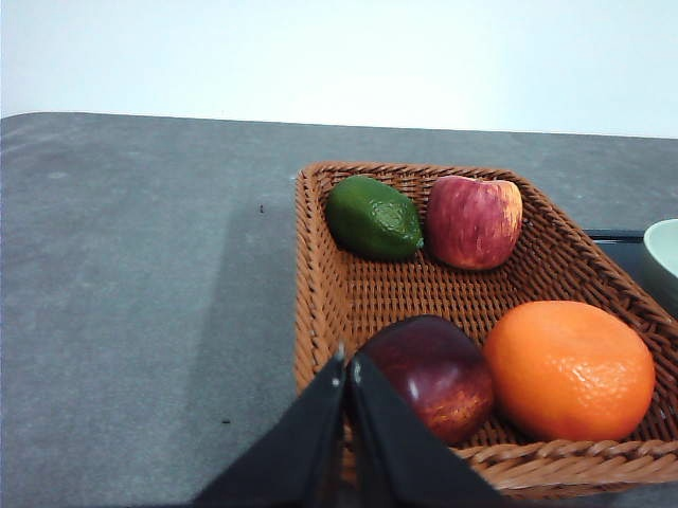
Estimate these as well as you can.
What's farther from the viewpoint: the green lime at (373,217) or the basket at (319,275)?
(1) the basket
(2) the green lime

2

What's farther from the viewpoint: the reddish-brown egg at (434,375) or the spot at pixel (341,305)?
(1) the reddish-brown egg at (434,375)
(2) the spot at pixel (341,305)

2

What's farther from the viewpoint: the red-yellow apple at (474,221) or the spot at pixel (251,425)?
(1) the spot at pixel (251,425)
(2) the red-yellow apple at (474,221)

2

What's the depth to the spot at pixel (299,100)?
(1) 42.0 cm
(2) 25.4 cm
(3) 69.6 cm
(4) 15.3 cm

3

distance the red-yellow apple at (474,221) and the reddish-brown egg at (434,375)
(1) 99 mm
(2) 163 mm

2

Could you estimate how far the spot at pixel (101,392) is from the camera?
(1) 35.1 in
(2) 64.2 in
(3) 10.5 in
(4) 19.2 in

3

